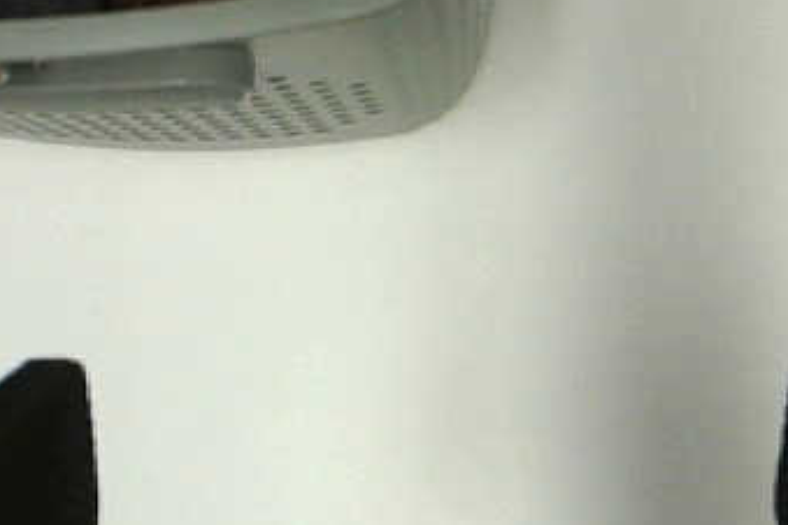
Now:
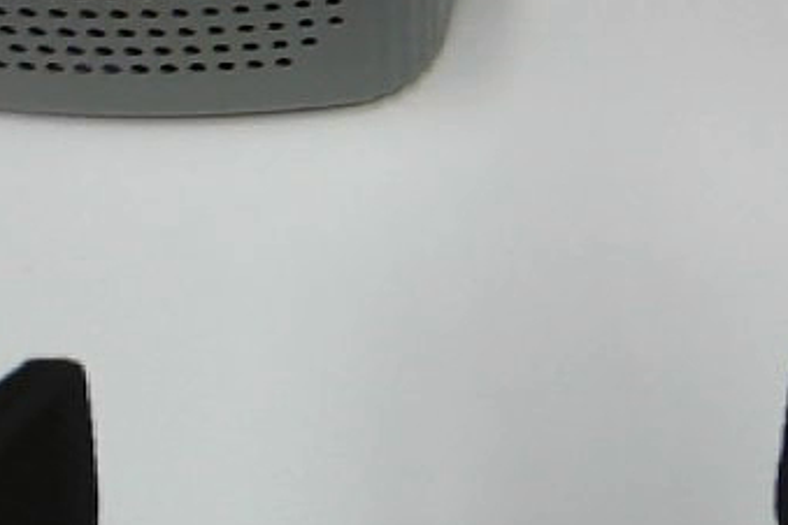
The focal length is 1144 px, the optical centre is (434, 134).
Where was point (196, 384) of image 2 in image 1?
[263, 439]
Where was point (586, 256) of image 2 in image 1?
[625, 307]
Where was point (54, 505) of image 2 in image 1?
on the gripper
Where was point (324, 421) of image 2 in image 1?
[381, 477]
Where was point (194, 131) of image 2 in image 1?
[235, 160]
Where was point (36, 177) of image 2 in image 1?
[86, 215]
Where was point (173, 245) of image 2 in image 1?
[227, 292]
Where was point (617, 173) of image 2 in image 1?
[660, 211]
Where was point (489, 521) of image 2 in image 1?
out of view
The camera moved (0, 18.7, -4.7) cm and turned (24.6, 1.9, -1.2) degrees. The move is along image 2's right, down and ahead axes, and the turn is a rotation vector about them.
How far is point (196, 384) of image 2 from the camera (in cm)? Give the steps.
Match in image 1: (263, 439)
Lens distortion: small
Without the rotation = (263, 439) rotated by (-24.6, -1.9, 1.2) degrees = (161, 1077)
Disparity in y = 1077 - 384 = 693 px
Pixels from centre = 1077 - 134 = 943 px
Depth = (focal length * move down - pixels from centre * move ahead) / disparity = (1144 * 18.7 - 943 * (-4.7)) / 693 = (21392.8 - (-4432.1)) / 693 = 25824.9 / 693 = 37.3 cm
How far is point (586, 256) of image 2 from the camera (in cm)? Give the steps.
Match in image 1: (625, 307)
Lens distortion: small
Without the rotation = (625, 307) rotated by (-24.6, -1.9, 1.2) degrees = (607, 885)
Disparity in y = 885 - 256 = 629 px
Pixels from centre = 885 - 134 = 751 px
Depth = (focal length * move down - pixels from centre * move ahead) / disparity = (1144 * 18.7 - 751 * (-4.7)) / 629 = (21392.8 - (-3529.7)) / 629 = 24922.5 / 629 = 39.6 cm
